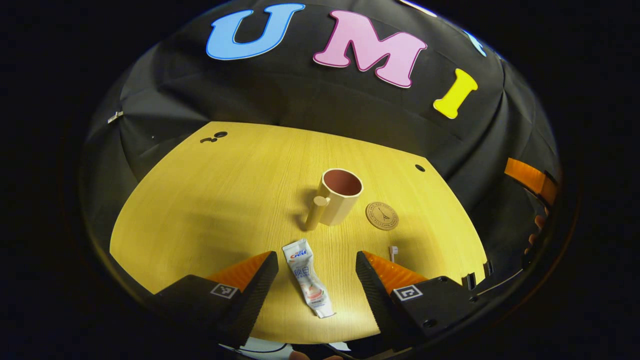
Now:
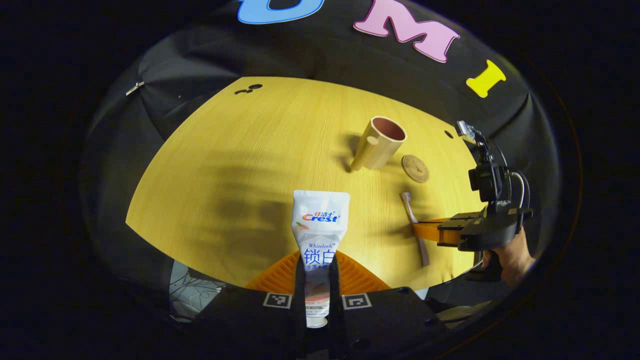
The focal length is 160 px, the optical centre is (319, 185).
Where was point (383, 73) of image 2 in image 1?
[346, 114]
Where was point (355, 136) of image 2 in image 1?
[313, 190]
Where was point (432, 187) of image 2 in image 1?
[402, 232]
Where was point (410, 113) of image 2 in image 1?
[376, 152]
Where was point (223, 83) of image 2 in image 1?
[192, 127]
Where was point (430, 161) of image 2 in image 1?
[399, 203]
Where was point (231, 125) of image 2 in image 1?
[194, 178]
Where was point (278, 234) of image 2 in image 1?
hidden
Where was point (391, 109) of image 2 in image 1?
[356, 150]
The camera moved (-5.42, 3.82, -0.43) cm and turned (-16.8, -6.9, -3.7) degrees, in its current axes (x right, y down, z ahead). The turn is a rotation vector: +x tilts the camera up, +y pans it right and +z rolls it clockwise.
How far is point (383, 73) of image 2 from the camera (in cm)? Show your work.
Match in image 1: (346, 114)
Lens distortion: too large to triangulate
Depth by eye: about 41.5 cm
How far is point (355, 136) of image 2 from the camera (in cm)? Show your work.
Match in image 1: (313, 190)
Lens distortion: too large to triangulate
Depth by eye: about 38.3 cm
